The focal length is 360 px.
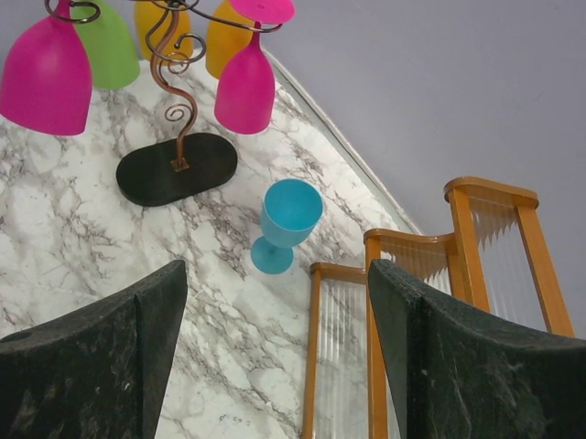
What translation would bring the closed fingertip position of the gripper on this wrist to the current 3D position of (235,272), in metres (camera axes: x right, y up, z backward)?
(-0.091, -0.066, -0.447)

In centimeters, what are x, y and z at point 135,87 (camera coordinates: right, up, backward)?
(-33.0, 27.9, -74.4)

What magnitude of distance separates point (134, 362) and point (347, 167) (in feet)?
2.32

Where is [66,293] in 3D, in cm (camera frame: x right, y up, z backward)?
(-33.3, -10.5, -52.0)

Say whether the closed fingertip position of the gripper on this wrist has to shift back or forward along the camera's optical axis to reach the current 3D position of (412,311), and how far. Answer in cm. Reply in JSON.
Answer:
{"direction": "back", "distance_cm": 5.0}

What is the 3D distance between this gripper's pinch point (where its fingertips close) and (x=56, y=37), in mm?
360

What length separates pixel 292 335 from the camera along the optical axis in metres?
0.57

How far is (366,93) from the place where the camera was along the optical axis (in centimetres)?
71.4

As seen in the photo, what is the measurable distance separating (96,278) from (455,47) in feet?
2.11

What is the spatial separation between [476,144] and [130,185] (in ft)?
1.89

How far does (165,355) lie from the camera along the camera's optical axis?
12.1cm

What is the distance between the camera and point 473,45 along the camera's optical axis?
0.51 m

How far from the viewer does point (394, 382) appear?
117 millimetres

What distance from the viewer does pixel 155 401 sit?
11.2cm

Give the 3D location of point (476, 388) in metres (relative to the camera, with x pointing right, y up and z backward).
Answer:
(0.034, -0.031, -0.066)

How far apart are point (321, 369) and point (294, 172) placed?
0.37 metres

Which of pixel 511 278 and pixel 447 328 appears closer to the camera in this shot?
pixel 447 328

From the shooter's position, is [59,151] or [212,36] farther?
[59,151]

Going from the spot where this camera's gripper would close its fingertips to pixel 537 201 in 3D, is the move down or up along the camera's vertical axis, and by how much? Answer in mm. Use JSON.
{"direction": "up", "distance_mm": 40}

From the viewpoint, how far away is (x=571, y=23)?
1.375 ft

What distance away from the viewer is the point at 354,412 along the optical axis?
529 millimetres

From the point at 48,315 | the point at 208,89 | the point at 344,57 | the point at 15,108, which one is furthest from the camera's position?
the point at 208,89

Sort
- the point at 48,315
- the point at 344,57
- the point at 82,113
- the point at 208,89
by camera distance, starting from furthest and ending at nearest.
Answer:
the point at 208,89, the point at 344,57, the point at 48,315, the point at 82,113

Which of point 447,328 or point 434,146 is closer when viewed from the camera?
point 447,328

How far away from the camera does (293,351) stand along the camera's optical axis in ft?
1.82

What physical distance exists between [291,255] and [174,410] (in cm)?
29.1

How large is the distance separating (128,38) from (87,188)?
26.3 cm
